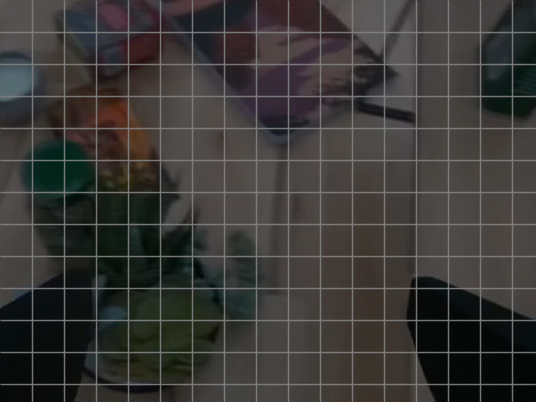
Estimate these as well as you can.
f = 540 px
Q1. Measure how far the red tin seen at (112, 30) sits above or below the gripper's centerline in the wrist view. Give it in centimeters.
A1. Approximately 3.3 centimeters up.

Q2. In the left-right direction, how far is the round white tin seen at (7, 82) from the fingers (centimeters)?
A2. Looks like 18.1 centimeters left.

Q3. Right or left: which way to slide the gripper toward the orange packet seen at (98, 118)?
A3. Easy: left.

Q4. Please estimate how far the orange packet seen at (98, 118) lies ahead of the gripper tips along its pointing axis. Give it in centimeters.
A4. 35.9 centimeters or so.

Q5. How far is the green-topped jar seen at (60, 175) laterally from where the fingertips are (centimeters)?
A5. That's 9.9 centimeters left.

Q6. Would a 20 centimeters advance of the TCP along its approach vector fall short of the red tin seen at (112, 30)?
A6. Yes

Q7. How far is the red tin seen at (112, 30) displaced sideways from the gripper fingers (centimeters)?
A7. Should be 9.3 centimeters left.

